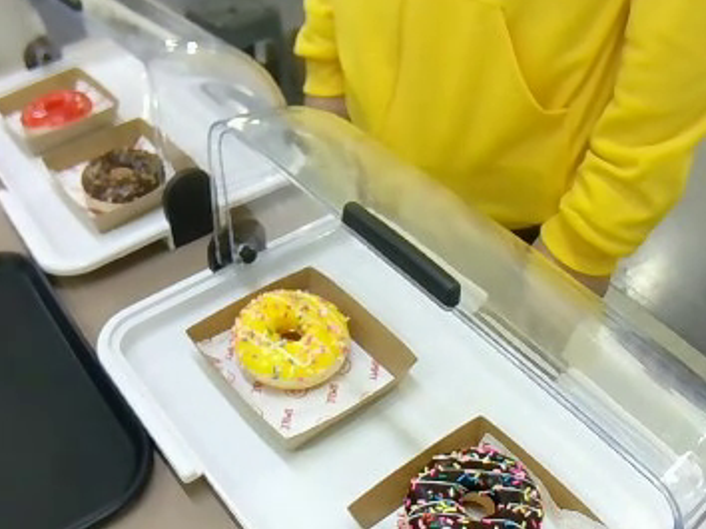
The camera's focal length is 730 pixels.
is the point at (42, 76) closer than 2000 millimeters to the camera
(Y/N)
Y

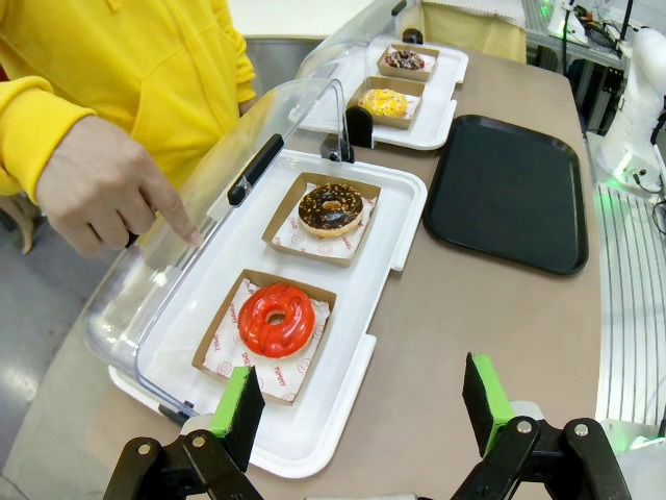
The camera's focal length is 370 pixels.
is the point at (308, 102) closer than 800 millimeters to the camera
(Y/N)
Y

